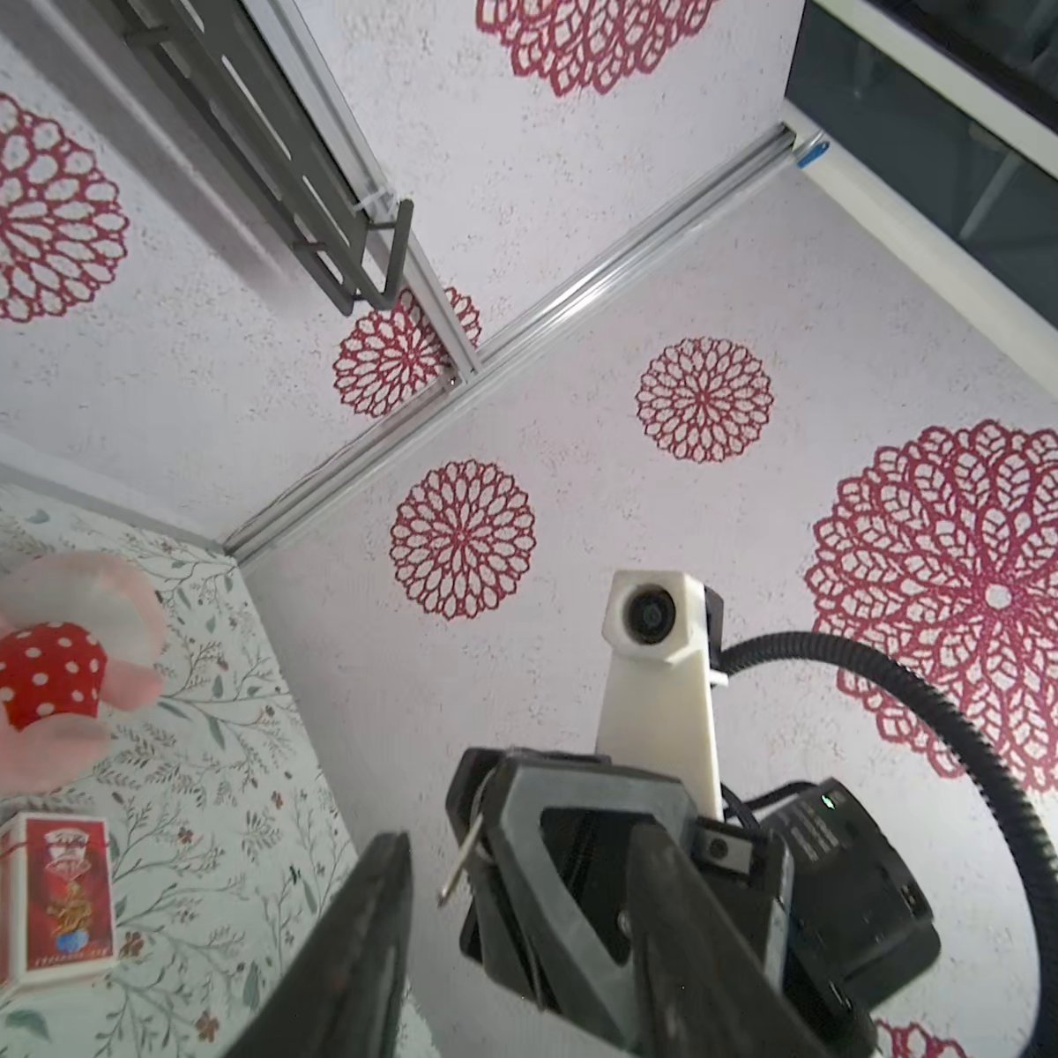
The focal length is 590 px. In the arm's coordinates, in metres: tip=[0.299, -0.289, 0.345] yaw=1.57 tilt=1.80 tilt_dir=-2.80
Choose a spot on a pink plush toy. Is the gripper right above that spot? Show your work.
Pink plush toy: at (36, 673)
Spot straight below the gripper: left of the picture
Gap right in the picture: about -0.129 m, ignoring height (the point only appears right of the landing spot because of the viewpoint)
Gap up in the picture: about 0.284 m
Picture right, in the arm's axes = (cos(yaw), sin(yaw)) = (cos(1.57), sin(1.57)) = (0.001, 1.000)
Picture up, in the arm's axes = (-sin(yaw), cos(yaw)) = (-1.000, 0.001)
Move = gap right * picture right + gap up * picture up = -0.129 * (0.001, 1.000) + 0.284 * (-1.000, 0.001) = (-0.284, -0.129) m
Target = tip + move = (0.299, -0.289) + (-0.284, -0.129) = (0.015, -0.418) m
Distance to move = sqrt((-0.284)^2 + (-0.129)^2) = 0.312 m
Lined up (within 0.02 m)? 0.312 >= 0.02, so no
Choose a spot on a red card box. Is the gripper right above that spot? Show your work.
Red card box: at (54, 902)
Spot straight below the gripper: left of the picture
Gap right in the picture: about -0.013 m, ignoring height (the point only appears right of the landing spot because of the viewpoint)
Gap up in the picture: about 0.248 m
Picture right, in the arm's axes = (cos(yaw), sin(yaw)) = (cos(1.57), sin(1.57)) = (0.001, 1.000)
Picture up, in the arm's axes = (-sin(yaw), cos(yaw)) = (-1.000, 0.001)
Move = gap right * picture right + gap up * picture up = -0.013 * (0.001, 1.000) + 0.248 * (-1.000, 0.001) = (-0.248, -0.013) m
Target = tip + move = (0.299, -0.289) + (-0.248, -0.013) = (0.051, -0.302) m
Distance to move = sqrt((-0.248)^2 + (-0.013)^2) = 0.248 m
Lined up (within 0.02 m)? 0.248 >= 0.02, so no
